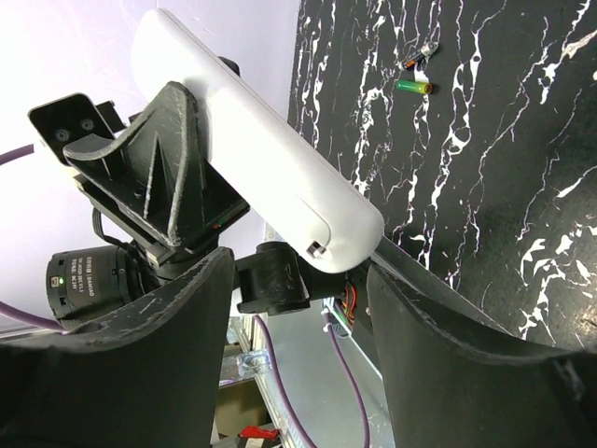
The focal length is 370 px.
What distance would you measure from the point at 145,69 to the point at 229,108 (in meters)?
0.050

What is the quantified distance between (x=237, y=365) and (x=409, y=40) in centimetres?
75.0

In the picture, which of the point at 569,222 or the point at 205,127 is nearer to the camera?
the point at 205,127

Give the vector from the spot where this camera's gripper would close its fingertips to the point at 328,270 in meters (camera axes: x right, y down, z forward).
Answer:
(0.013, -0.001, 0.008)

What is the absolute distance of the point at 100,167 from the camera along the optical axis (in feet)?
0.690

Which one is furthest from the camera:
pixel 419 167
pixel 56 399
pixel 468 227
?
pixel 419 167

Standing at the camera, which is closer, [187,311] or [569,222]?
[187,311]

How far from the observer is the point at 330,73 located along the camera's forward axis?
51.4cm

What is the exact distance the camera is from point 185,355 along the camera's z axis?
0.273 ft

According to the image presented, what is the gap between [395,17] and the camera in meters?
0.387

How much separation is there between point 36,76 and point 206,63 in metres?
0.524

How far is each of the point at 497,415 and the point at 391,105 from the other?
1.280 feet

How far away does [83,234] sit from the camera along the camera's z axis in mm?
662

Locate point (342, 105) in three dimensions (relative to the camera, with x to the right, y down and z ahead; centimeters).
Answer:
(5.5, -16.5, 49.3)

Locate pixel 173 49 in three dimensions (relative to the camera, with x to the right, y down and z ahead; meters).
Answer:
(-0.055, -0.075, 0.153)

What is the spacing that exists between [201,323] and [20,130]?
62.0cm

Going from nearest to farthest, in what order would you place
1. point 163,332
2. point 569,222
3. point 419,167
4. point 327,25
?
point 163,332
point 569,222
point 419,167
point 327,25

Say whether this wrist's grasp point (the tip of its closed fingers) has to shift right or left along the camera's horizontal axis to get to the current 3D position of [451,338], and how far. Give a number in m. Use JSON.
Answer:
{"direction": "right", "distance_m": 0.034}

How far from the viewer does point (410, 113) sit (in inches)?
14.91

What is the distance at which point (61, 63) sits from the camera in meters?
0.523

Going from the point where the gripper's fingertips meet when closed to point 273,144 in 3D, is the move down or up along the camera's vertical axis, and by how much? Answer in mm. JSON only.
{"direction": "up", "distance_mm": 53}

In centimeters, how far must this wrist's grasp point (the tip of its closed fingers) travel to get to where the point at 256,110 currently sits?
6.9

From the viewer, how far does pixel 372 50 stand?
1.397ft

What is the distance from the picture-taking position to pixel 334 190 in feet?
0.470

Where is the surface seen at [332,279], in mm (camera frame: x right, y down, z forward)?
(40, 68, 481)

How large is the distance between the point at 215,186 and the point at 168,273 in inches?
3.44

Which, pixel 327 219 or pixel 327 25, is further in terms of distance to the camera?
pixel 327 25
